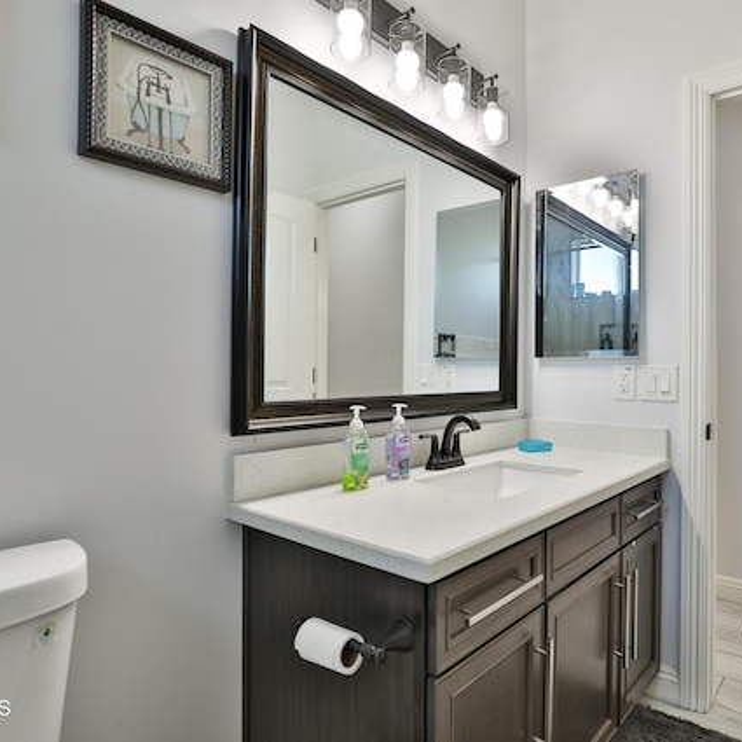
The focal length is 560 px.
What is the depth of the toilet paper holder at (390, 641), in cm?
95.2
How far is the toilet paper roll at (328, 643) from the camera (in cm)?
96.0
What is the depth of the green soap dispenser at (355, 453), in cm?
137.2
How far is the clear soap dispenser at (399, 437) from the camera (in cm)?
150.5
